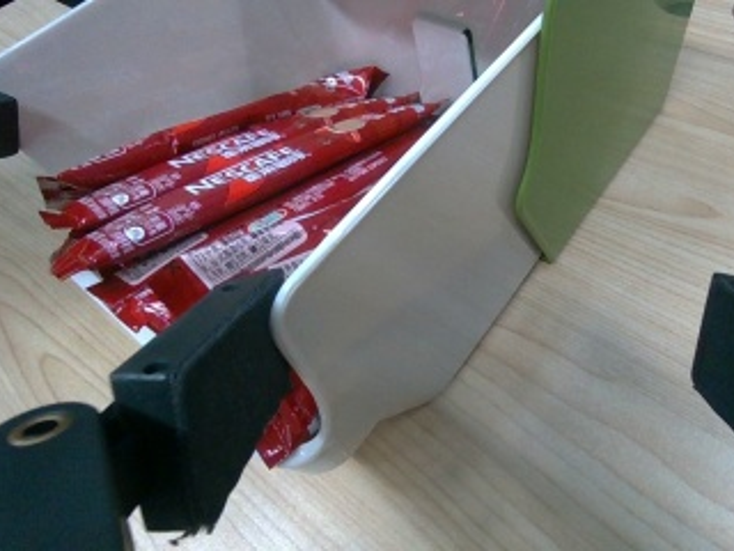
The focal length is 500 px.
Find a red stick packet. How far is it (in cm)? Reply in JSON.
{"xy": [347, 86], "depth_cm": 20.0}
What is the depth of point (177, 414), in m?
0.063
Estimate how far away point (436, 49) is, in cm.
18.1
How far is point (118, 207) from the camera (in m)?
0.137
